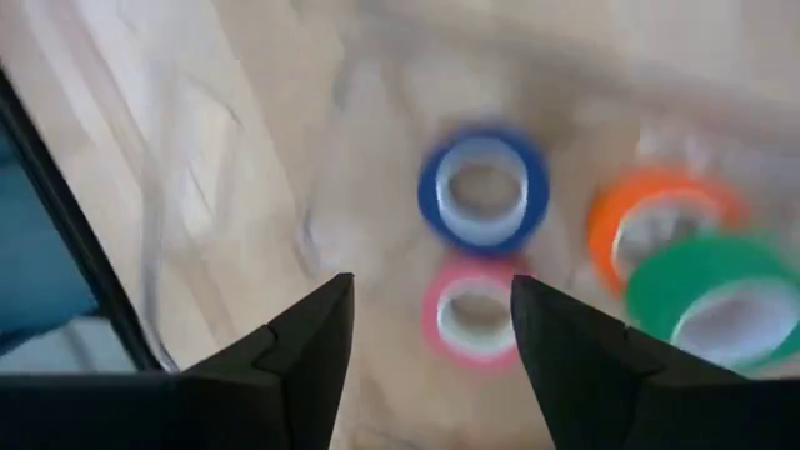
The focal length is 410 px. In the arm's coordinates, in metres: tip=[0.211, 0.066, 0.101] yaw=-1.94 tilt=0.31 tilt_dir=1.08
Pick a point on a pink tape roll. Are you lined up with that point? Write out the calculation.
Pink tape roll: pixel (476, 276)
Going straight down, the gripper lands at: (485, 192)
Error right in the picture ≈ 0.000 m
Error up in the picture ≈ -0.043 m
Picture right, in the arm's axes = (cos(yaw), sin(yaw)) = (cos(-1.94), sin(-1.94)) = (-0.361, -0.933)
Picture up, in the arm's axes = (-sin(yaw), cos(yaw)) = (0.933, -0.361)
Move = error right · picture right + error up · picture up = 0.000 · (-0.361, -0.933) + (-0.043) · (0.933, -0.361) = (-0.040, 0.016) m
Goal = tip + move = (0.211, 0.066) + (-0.040, 0.016) = (0.171, 0.082) m
Length of the move = √((-0.040)² + 0.016²) = 0.043 m
Lined up (within 0.02 m)? 0.043 ≥ 0.02, so no
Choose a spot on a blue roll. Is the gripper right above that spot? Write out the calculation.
Blue roll: pixel (495, 145)
Going straight down, the gripper lands at: (485, 192)
Error right in the picture ≈ 0.006 m
Error up in the picture ≈ 0.028 m
Picture right, in the arm's axes = (cos(yaw), sin(yaw)) = (cos(-1.94), sin(-1.94)) = (-0.361, -0.933)
Picture up, in the arm's axes = (-sin(yaw), cos(yaw)) = (0.933, -0.361)
Move = error right · picture right + error up · picture up = 0.006 · (-0.361, -0.933) + 0.028 · (0.933, -0.361) = (0.024, -0.016) m
Goal = tip + move = (0.211, 0.066) + (0.024, -0.016) = (0.235, 0.050) m
Length of the move = √(0.024² + (-0.016)²) = 0.029 m
Lined up (within 0.02 m)? 0.029 ≥ 0.02, so no
